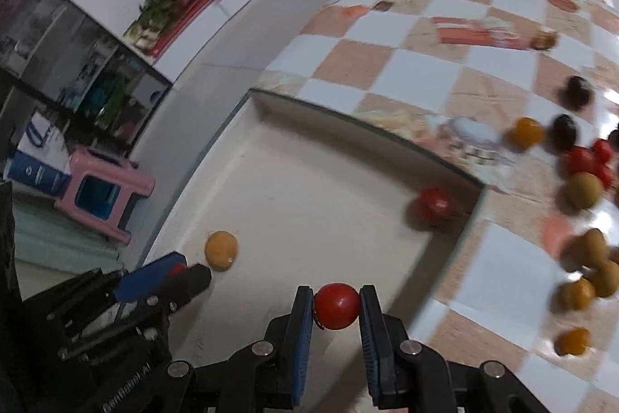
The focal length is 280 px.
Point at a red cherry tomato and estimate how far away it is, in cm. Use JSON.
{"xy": [337, 303], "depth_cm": 11.1}
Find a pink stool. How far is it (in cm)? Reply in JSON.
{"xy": [100, 190], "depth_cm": 105.2}
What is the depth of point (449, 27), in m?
0.22
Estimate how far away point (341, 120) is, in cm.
18.8
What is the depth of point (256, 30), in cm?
126.5
